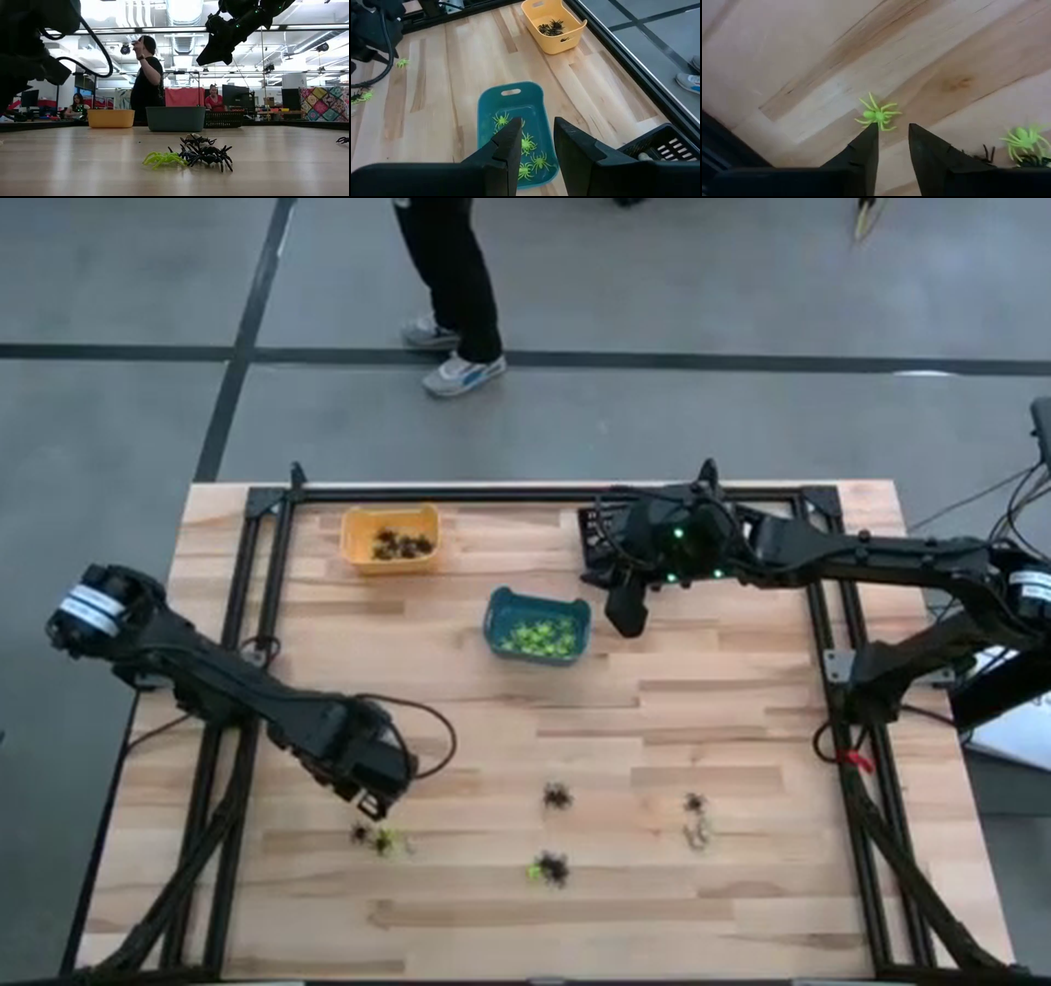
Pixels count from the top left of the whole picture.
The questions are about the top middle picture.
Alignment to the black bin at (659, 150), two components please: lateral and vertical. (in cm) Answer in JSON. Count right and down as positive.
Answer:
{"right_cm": 18.6, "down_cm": 10.7}
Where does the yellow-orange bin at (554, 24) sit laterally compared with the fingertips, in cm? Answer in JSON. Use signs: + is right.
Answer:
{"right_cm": 6.3}
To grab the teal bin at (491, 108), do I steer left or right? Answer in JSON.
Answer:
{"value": "left"}
